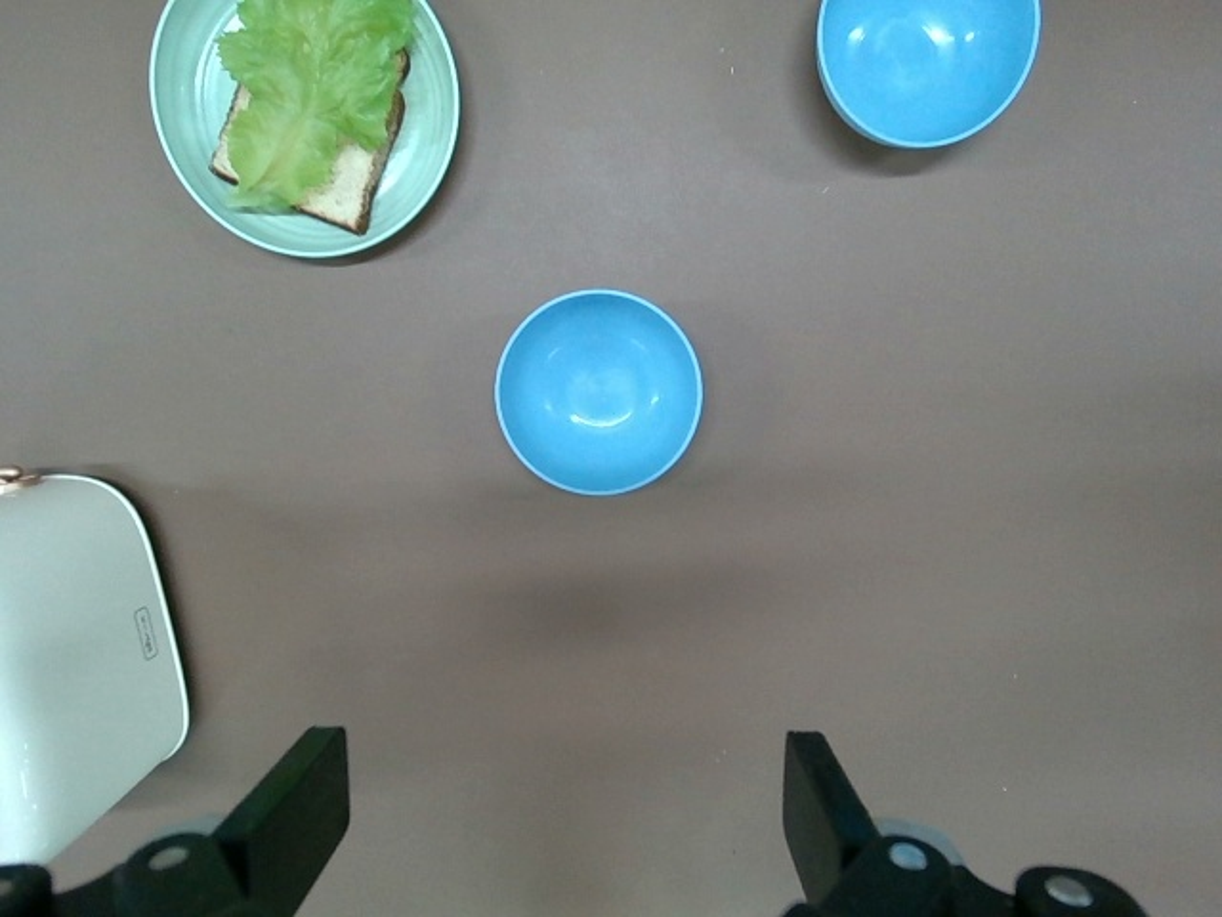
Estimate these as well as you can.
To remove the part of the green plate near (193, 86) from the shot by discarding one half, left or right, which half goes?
left

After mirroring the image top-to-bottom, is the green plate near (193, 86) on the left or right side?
left

